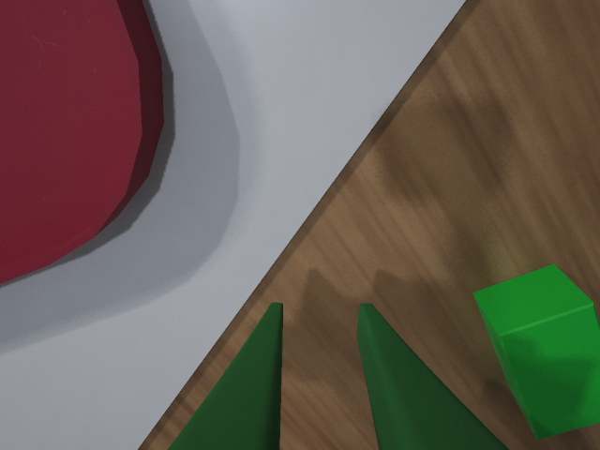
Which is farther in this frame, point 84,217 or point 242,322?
point 242,322

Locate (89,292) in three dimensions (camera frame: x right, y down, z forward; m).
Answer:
(-0.088, 0.028, 0.185)

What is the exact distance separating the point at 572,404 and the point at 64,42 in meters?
0.219

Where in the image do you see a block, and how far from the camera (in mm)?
(546, 348), 154 mm

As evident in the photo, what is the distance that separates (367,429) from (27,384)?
16.1 cm

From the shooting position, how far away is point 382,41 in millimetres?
142

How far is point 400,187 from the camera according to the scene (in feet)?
0.537

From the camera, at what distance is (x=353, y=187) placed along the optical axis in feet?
0.540

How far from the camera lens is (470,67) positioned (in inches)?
5.77

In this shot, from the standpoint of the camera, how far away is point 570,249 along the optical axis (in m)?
0.171

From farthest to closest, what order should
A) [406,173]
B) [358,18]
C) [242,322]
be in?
[242,322], [406,173], [358,18]

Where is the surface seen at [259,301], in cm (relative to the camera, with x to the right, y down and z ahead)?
(-1.7, 3.2, 18.6)

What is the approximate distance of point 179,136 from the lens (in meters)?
0.158

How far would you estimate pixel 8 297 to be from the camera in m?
0.188

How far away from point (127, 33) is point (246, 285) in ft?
0.328

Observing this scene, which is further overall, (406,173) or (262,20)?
(406,173)

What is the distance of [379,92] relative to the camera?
14.9 cm

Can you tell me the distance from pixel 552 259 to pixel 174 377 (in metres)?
0.168
